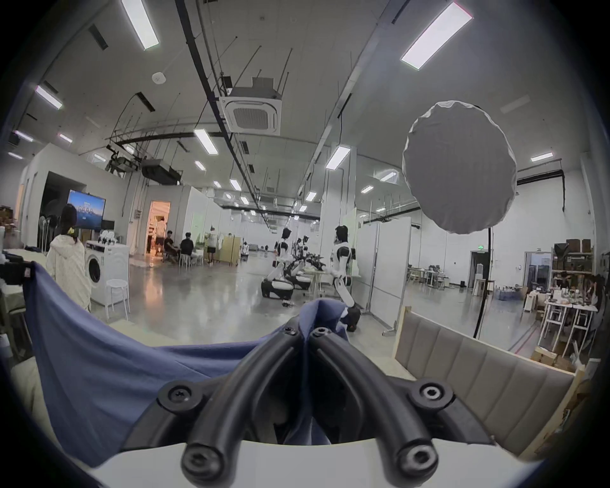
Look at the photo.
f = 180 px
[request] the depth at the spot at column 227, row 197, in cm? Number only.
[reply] 810.1
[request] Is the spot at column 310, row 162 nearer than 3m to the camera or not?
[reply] no
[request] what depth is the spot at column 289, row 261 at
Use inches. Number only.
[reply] 159.0
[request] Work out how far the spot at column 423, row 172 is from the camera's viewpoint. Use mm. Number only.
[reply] 1003
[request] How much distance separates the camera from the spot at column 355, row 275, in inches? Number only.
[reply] 143.5
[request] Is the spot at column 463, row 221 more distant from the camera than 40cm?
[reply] yes
